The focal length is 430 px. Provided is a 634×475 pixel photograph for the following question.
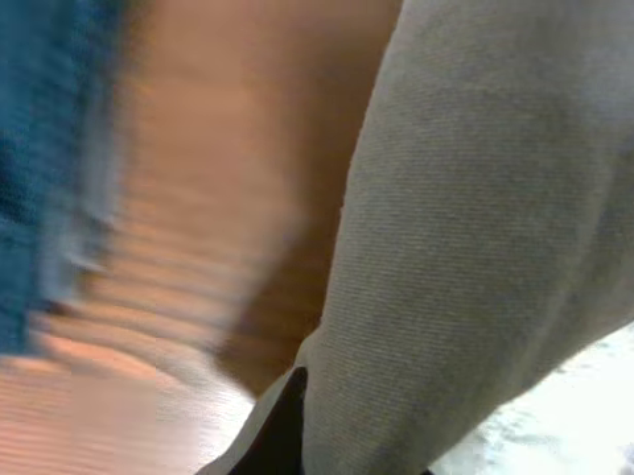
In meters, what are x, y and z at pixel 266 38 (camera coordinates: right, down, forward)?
(-0.023, -0.090, 0.194)

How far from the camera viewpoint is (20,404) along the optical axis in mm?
213

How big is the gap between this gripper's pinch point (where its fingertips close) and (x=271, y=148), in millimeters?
129

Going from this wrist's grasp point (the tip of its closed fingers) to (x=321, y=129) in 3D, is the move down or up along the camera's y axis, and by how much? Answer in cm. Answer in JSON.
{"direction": "up", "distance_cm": 8.3}

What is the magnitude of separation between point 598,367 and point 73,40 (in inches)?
10.17

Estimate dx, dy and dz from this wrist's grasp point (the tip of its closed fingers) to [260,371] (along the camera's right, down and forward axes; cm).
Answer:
(-2.8, 3.0, 11.1)

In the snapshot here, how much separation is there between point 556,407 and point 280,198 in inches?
6.09

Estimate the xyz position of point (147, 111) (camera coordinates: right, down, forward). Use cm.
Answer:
(-7.8, -5.8, 19.9)

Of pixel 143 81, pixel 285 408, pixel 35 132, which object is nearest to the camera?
pixel 285 408

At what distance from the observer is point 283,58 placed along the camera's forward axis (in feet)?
0.64

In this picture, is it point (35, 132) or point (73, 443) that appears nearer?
point (35, 132)

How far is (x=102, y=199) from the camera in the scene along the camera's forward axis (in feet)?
0.64

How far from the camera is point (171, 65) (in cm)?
19.7

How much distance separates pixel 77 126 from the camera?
180 millimetres

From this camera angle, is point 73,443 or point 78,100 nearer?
point 78,100

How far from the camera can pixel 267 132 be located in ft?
0.65

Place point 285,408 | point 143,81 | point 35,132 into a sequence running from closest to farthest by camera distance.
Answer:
point 285,408 < point 35,132 < point 143,81

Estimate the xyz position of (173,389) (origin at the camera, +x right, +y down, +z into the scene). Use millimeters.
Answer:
(-69, 74, 208)

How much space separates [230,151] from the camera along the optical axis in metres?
0.20

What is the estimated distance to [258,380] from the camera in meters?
0.21

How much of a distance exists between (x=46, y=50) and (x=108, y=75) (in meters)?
0.02

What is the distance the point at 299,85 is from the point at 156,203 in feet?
0.28

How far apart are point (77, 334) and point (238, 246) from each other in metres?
0.09

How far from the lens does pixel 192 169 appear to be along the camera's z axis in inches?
7.88

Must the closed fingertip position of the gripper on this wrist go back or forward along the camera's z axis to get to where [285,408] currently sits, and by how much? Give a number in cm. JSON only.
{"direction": "back", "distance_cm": 2.1}

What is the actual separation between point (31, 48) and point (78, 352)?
13.6cm
